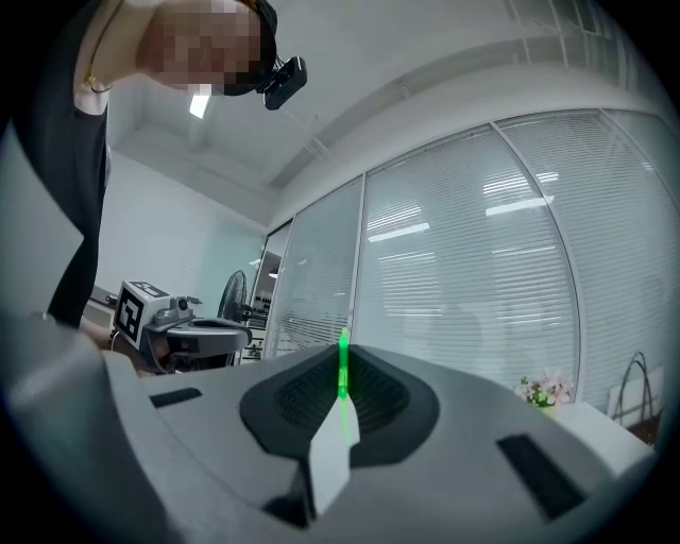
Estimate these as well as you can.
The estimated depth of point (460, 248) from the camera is 641 mm.
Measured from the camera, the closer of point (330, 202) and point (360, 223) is point (360, 223).
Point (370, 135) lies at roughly 1466 mm from the camera.
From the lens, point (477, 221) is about 612 mm away.
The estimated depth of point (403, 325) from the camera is 708 mm.
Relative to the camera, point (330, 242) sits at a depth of 1239 mm.
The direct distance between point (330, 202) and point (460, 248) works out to 1161 mm.
